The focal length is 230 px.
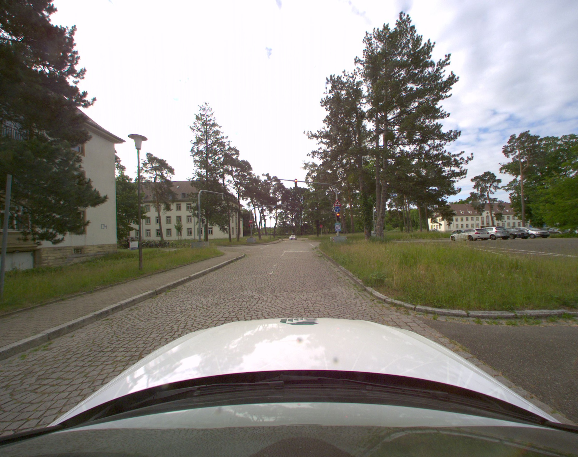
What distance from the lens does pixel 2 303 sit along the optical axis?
5.00 meters

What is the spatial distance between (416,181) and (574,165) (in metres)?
15.8

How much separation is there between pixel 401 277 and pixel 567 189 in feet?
106

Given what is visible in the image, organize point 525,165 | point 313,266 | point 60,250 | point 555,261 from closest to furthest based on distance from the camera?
point 555,261 → point 313,266 → point 60,250 → point 525,165

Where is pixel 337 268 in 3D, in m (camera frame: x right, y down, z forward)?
(2.22, 1.82, 10.28)

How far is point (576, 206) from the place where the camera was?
24583 mm

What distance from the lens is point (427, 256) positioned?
7.67 m

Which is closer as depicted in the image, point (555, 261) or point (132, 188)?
point (555, 261)

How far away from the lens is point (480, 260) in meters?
6.25

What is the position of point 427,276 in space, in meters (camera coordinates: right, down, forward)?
(3.98, 1.37, 6.37)

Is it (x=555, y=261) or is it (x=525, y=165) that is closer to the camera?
(x=555, y=261)

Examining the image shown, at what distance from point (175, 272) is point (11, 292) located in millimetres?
4610

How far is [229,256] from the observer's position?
1620cm

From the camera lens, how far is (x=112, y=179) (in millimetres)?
24468

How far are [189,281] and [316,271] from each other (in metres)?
4.86

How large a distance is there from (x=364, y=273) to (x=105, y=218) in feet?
85.9

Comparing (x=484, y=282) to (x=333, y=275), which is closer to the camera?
(x=484, y=282)

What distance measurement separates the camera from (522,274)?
17.4 feet

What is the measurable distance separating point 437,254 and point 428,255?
0.56m

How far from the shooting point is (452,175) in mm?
20806

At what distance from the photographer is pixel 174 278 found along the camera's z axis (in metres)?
8.47

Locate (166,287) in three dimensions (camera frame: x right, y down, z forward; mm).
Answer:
(-3840, 1843, 7264)

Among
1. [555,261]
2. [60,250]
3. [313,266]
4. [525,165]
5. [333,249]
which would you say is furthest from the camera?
[525,165]
